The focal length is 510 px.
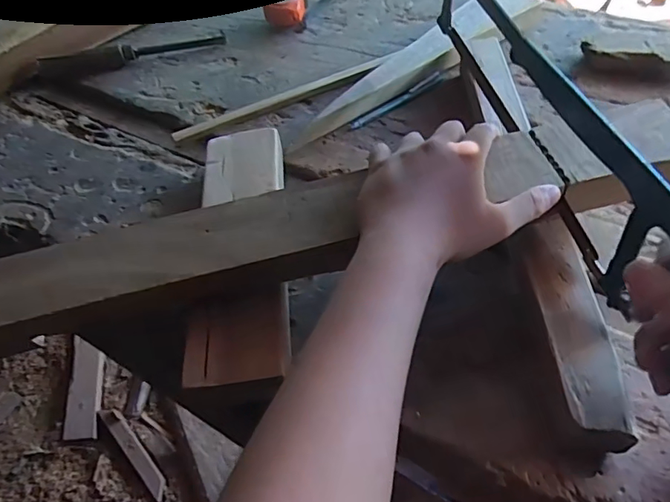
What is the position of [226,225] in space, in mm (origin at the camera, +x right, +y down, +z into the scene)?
(-85, -20, 401)

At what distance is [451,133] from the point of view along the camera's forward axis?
38.2 cm

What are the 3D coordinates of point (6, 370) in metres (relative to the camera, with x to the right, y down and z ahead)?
(-0.734, 0.268, 1.137)

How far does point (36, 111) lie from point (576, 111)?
63.7 cm

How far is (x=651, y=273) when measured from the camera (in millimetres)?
269

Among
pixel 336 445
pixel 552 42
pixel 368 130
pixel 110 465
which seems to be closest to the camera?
pixel 336 445

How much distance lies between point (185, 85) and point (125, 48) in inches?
4.02

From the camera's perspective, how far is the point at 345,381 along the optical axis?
0.817ft

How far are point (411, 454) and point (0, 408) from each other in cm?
108.0

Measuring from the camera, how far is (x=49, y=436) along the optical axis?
3.539 ft

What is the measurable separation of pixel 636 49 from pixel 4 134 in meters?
0.75

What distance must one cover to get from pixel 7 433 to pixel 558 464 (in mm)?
1147

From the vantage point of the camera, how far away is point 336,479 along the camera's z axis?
218mm

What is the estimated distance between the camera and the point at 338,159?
0.55 meters

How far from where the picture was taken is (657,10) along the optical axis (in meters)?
1.39

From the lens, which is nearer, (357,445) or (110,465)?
(357,445)

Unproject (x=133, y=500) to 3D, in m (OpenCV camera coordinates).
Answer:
(-0.393, 0.487, 0.992)

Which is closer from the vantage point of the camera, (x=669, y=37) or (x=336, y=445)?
(x=336, y=445)

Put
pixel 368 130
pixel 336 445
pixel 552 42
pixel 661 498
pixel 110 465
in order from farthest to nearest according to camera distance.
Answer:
pixel 110 465, pixel 552 42, pixel 368 130, pixel 661 498, pixel 336 445

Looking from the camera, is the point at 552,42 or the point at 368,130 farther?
the point at 552,42

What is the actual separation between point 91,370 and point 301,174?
2.760ft

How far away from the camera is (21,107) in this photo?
0.67 m

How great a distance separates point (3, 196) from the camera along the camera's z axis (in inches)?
21.66
